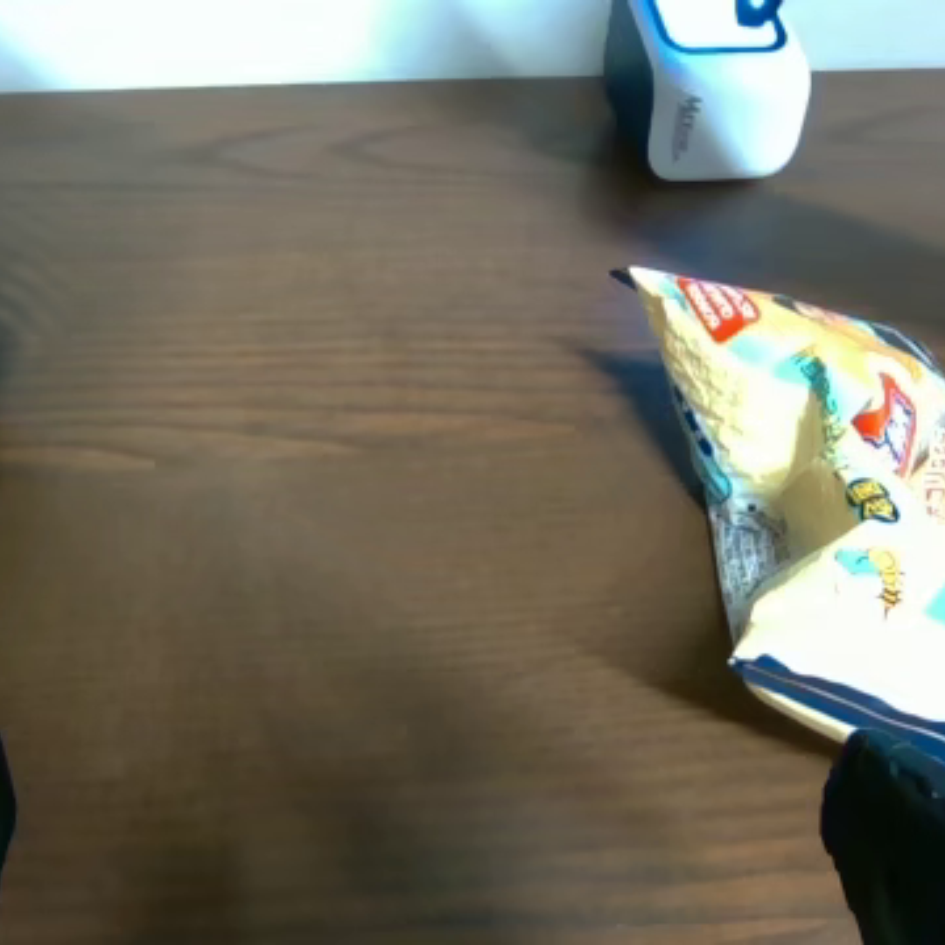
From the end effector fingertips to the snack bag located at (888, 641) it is 13.5 cm.
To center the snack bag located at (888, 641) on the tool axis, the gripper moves 10.3 cm right and 4.0 cm down.
